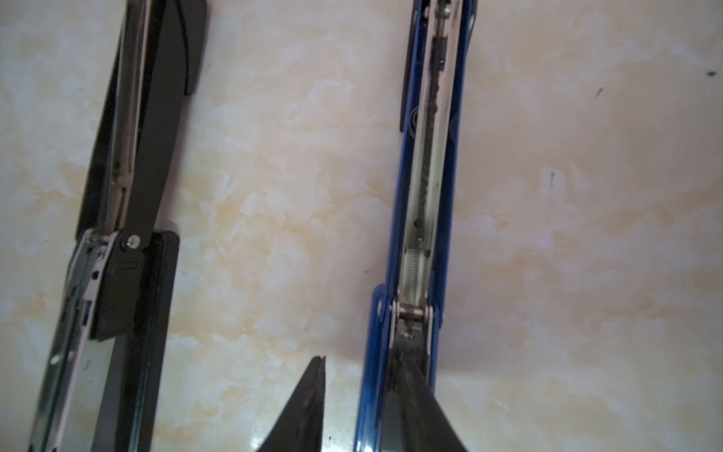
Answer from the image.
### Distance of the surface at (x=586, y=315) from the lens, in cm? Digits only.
11.7

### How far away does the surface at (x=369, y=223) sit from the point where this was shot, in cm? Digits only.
13.1

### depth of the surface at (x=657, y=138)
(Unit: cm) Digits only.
12.1

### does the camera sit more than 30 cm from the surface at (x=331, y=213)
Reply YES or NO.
NO

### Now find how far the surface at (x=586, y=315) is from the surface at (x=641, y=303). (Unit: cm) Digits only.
2.4

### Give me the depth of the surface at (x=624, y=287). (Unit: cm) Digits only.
11.7

